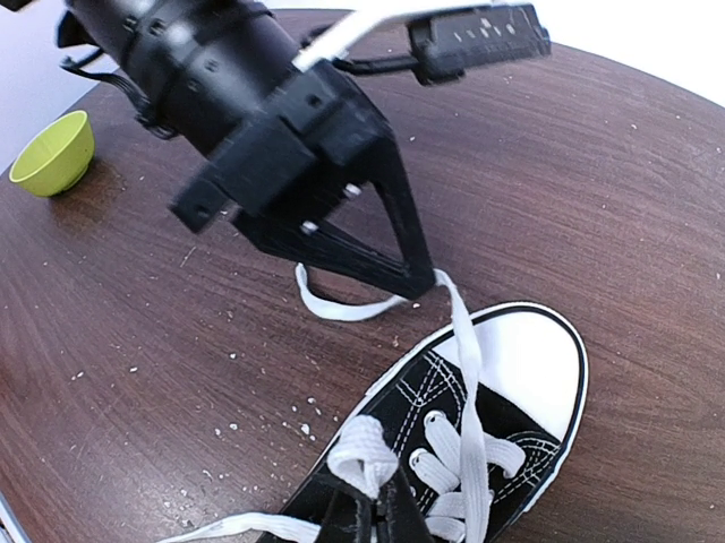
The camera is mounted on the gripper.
What's the distance to the point at (543,247) from the camera position? Round it.
=> 0.23 metres
What's the distance to the point at (466,232) from the camera position? Round it.
=> 0.24 metres
What's the distance to the point at (146,206) from the camera position? Round it.
=> 0.29 metres
What's the distance to the point at (129,440) from the camera position? Round it.
=> 0.18 metres
What's the distance to the point at (582,24) from the camera position? Round it.
=> 0.38 metres
What's the distance to the point at (320,317) from the camera position? Round it.
=> 0.22 metres
